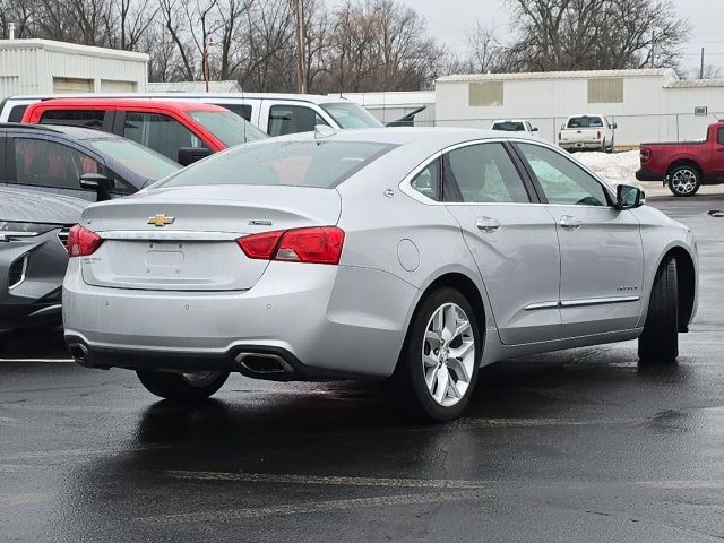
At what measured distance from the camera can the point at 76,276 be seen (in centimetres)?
682

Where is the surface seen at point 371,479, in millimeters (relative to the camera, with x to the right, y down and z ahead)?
(40, 864, 5766)

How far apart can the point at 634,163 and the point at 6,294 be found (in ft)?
125

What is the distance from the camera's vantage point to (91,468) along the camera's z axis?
19.8ft

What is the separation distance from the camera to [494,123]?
56.8 meters

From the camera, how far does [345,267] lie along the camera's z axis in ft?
20.7

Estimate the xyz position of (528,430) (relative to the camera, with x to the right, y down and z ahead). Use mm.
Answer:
(820, 781, 6805)

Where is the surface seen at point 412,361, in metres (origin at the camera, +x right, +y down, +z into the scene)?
(0.24, 0.43, 6.66)

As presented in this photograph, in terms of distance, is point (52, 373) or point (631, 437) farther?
point (52, 373)

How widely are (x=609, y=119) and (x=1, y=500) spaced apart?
59.4 meters

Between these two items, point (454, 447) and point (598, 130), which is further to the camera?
point (598, 130)

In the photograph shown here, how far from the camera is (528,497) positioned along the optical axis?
214 inches

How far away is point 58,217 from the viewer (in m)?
9.95

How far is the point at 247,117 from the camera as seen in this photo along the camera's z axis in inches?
705

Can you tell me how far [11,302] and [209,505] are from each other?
15.0 feet

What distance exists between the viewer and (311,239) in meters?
6.25

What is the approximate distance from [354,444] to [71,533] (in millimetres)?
1841

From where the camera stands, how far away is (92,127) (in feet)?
53.0

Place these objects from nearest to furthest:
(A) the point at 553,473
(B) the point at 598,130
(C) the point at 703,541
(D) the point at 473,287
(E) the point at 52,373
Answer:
1. (C) the point at 703,541
2. (A) the point at 553,473
3. (D) the point at 473,287
4. (E) the point at 52,373
5. (B) the point at 598,130

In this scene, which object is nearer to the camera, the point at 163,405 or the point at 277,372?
the point at 277,372

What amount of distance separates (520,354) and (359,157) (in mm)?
1480

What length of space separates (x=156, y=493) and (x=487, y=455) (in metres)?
1.53

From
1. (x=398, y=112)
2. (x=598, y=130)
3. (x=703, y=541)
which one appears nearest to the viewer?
(x=703, y=541)
